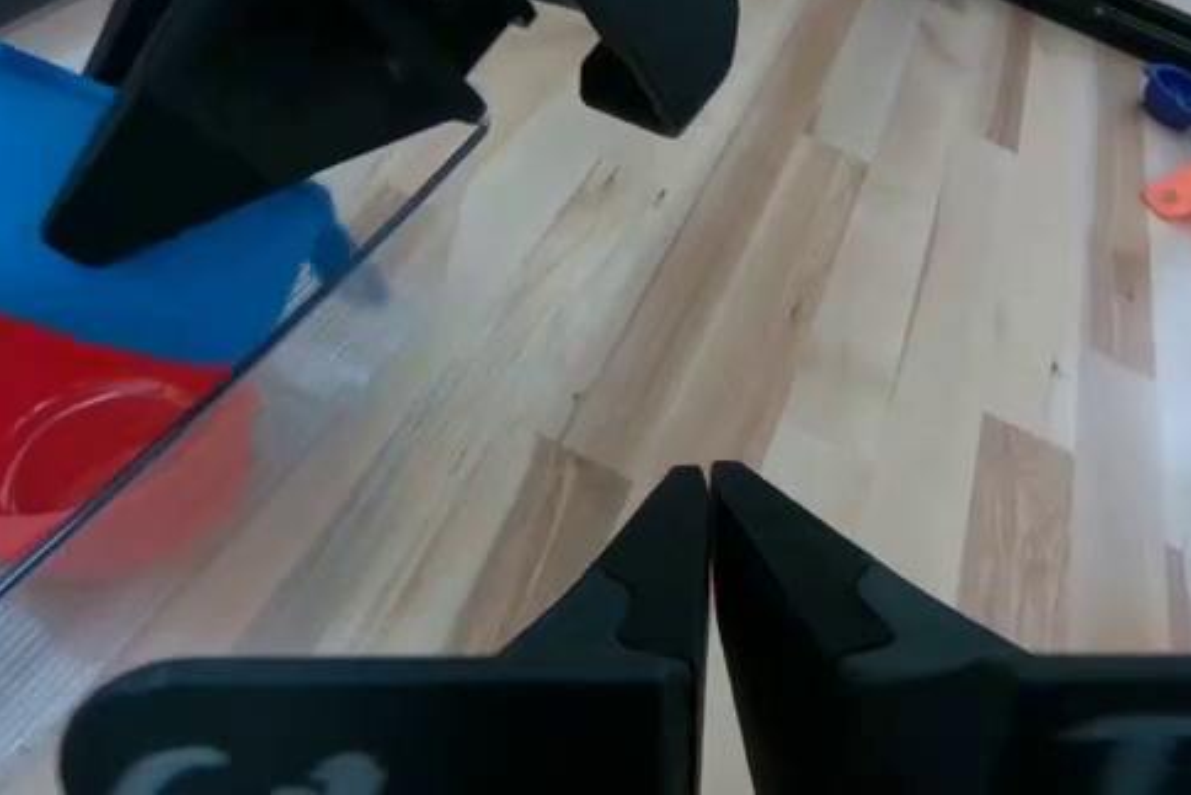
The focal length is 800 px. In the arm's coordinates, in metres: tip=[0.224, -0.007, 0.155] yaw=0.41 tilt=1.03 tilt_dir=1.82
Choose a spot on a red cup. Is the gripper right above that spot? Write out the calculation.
Red cup: at (15, 412)
Spot straight below the gripper: (524, 758)
Gap right in the picture: about -0.169 m
Gap up in the picture: about 0.087 m
Picture right, in the arm's axes = (cos(yaw), sin(yaw)) = (cos(0.41), sin(0.41)) = (0.917, 0.399)
Picture up, in the arm's axes = (-sin(yaw), cos(yaw)) = (-0.399, 0.917)
Move = gap right * picture right + gap up * picture up = -0.169 * (0.917, 0.399) + 0.087 * (-0.399, 0.917) = (-0.190, 0.012) m
New position = tip + move = (0.224, -0.007) + (-0.190, 0.012) = (0.034, 0.005) m
Distance to move = sqrt((-0.190)^2 + 0.012^2) = 0.190 m
Lined up (within 0.02 m)? 0.190 >= 0.02, so no
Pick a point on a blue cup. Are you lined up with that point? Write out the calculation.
Blue cup: at (185, 303)
Spot straight below the gripper: (524, 758)
Gap right in the picture: about -0.094 m
Gap up in the picture: about 0.062 m
Picture right, in the arm's axes = (cos(yaw), sin(yaw)) = (cos(0.41), sin(0.41)) = (0.917, 0.399)
Picture up, in the arm's axes = (-sin(yaw), cos(yaw)) = (-0.399, 0.917)
Move = gap right * picture right + gap up * picture up = -0.094 * (0.917, 0.399) + 0.062 * (-0.399, 0.917) = (-0.111, 0.019) m
New position = tip + move = (0.224, -0.007) + (-0.111, 0.019) = (0.113, 0.012) m
Distance to move = sqrt((-0.111)^2 + 0.019^2) = 0.113 m
Lined up (within 0.02 m)? 0.113 >= 0.02, so no
